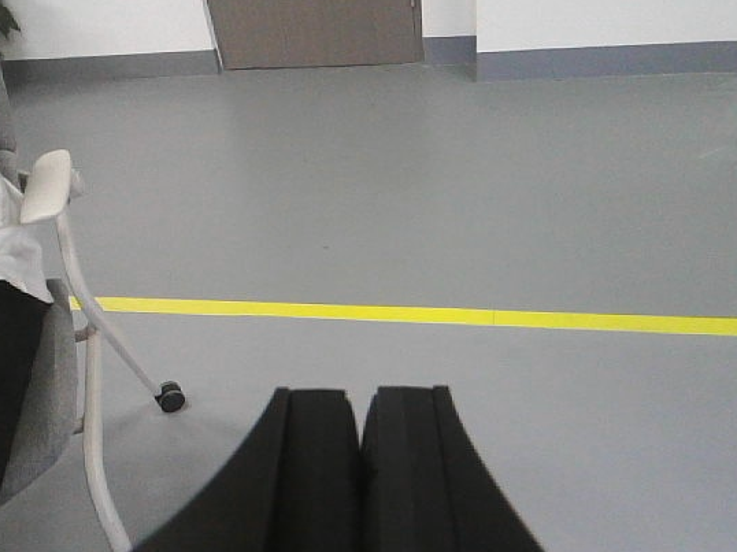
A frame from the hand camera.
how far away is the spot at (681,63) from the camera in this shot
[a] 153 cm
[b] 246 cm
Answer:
b
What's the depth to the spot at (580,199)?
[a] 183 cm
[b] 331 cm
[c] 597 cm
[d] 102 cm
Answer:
a
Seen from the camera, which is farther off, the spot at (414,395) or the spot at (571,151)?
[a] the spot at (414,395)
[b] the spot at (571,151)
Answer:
b
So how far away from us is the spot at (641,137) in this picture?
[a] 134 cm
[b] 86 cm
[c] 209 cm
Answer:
c
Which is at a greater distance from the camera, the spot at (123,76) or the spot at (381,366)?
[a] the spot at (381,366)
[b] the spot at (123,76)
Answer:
b
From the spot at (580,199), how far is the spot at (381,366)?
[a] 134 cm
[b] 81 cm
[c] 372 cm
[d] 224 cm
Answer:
b
